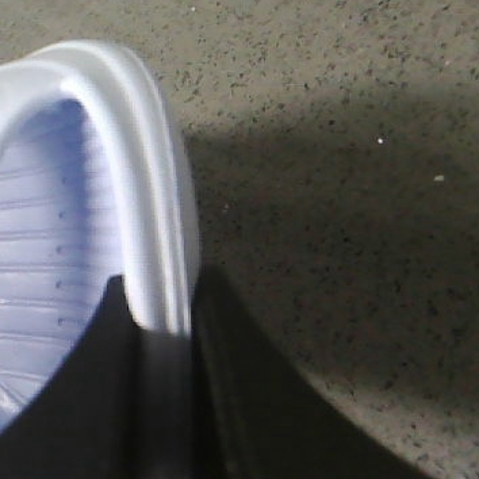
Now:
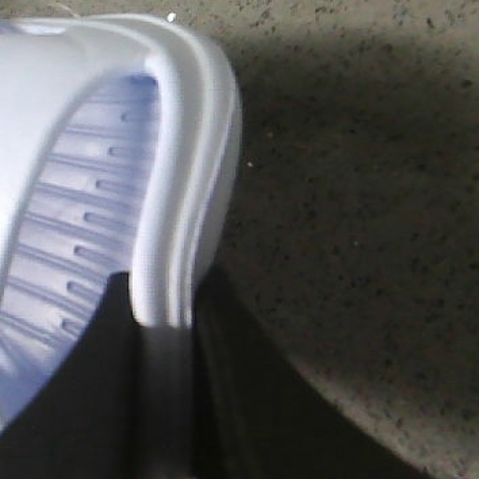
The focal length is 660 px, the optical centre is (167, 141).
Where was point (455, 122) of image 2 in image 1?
[332, 151]
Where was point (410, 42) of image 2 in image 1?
[299, 102]
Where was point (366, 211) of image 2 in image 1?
[279, 221]
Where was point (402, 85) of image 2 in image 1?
[296, 131]
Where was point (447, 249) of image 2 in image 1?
[334, 236]
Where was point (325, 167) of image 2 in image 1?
[248, 195]
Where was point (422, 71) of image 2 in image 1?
[308, 120]
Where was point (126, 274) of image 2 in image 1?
moved
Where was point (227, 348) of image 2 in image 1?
on the gripper
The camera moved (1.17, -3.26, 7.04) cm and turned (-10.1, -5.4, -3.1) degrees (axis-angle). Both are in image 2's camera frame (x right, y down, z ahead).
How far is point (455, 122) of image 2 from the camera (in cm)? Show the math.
In image 1: (332, 151)
Lens distortion: small
Without the rotation = (332, 151) rotated by (10.1, 5.4, 3.1) degrees = (405, 43)
Disparity in y = 43 - 122 = -79 px
Pixels from centre = 43 - 141 = -98 px
Depth = (focal length * move down - pixels from centre * move ahead) / disparity = (660 * (-3.26) - (-98) * 7.04) / (-79) = (-2151.6 - (-689.92)) / (-79) = -1461.68 / (-79) = 18.5 cm
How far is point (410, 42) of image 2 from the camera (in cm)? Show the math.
In image 1: (299, 102)
Lens distortion: small
Without the rotation = (299, 102) rotated by (10.1, 5.4, 3.1) degrees = (375, -10)
Disparity in y = -10 - 42 = -52 px
Pixels from centre = -10 - 141 = -151 px
Depth = (focal length * move down - pixels from centre * move ahead) / disparity = (660 * (-3.26) - (-151) * 7.04) / (-52) = (-2151.6 - (-1063.04)) / (-52) = -1088.56 / (-52) = 20.9 cm
